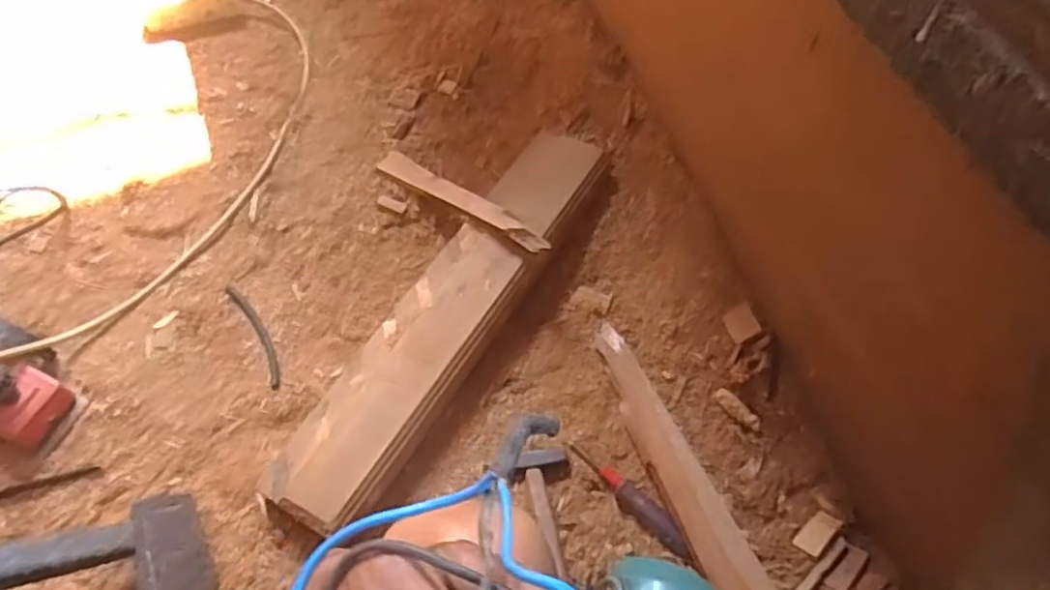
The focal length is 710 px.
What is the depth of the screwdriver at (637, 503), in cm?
77.7
